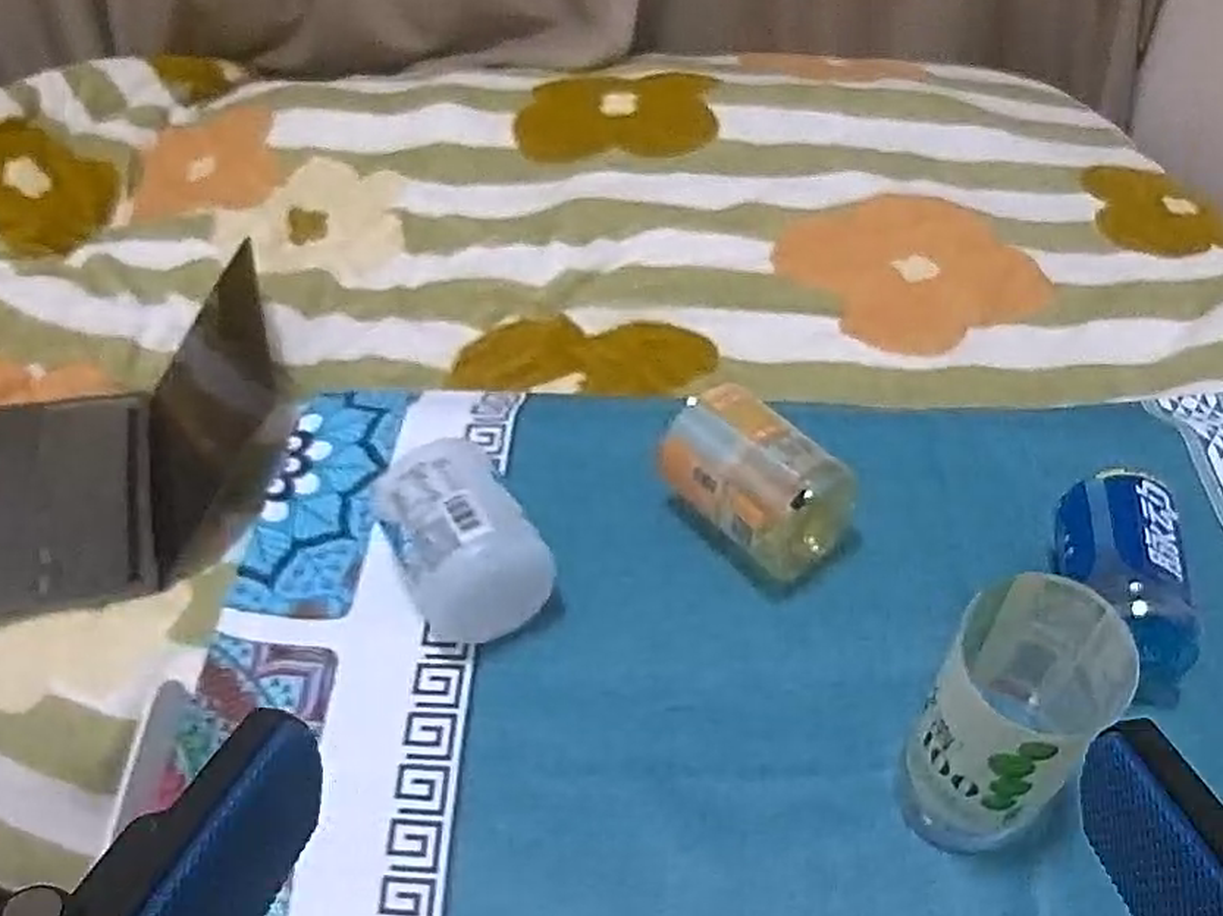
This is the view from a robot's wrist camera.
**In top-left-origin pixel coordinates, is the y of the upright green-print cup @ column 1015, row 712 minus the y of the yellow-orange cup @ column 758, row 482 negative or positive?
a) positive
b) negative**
a

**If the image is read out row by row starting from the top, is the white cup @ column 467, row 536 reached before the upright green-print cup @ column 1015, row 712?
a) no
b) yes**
b

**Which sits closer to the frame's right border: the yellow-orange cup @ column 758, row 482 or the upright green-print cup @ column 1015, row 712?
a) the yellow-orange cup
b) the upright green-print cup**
b

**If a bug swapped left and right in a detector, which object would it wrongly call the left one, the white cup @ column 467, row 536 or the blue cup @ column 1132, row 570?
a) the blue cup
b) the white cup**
a

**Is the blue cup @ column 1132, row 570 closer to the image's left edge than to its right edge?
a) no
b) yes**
a

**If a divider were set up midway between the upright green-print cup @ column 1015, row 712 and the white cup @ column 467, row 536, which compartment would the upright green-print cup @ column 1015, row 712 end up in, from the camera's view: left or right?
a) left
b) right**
b

